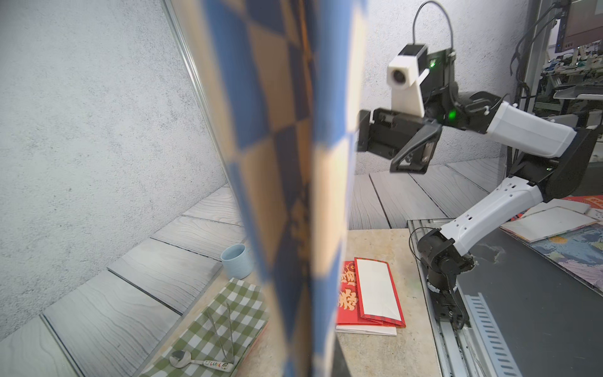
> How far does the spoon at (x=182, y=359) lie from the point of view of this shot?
20 inches.
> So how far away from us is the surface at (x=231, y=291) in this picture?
About 26 inches from the camera.
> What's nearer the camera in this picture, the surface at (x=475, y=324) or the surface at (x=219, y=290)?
It's the surface at (x=475, y=324).
